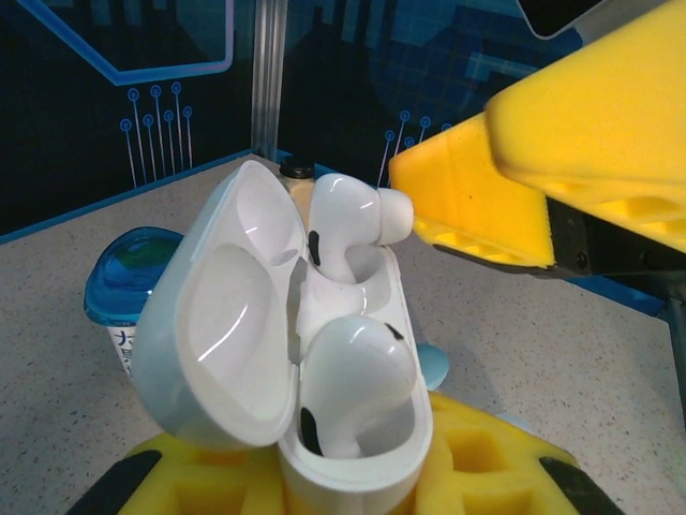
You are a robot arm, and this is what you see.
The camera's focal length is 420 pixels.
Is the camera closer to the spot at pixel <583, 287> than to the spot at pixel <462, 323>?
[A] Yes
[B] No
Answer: [B] No
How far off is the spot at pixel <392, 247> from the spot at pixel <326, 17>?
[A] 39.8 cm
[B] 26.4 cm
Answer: [A] 39.8 cm
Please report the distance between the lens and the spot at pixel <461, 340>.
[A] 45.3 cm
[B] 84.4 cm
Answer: [A] 45.3 cm
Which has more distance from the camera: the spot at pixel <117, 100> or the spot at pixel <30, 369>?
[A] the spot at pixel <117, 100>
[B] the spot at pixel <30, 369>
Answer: [A] the spot at pixel <117, 100>
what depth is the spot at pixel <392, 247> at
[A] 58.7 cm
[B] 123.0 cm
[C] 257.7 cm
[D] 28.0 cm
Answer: [A] 58.7 cm
